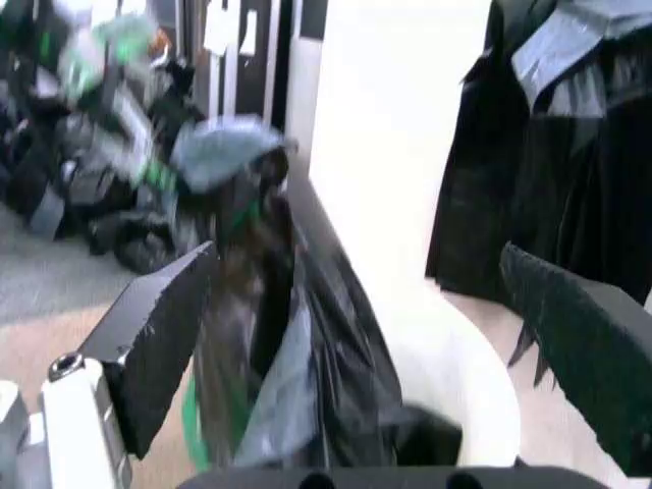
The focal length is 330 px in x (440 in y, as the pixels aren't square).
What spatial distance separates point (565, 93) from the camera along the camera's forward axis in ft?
0.949

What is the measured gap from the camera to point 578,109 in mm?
298

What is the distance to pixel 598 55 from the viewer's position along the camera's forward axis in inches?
10.83

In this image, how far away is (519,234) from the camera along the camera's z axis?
46.0cm

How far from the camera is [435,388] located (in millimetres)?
395

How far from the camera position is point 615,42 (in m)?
0.267

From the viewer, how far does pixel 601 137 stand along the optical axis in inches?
14.04

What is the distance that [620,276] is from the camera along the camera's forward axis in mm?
363

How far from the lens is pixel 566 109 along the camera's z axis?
0.974 feet
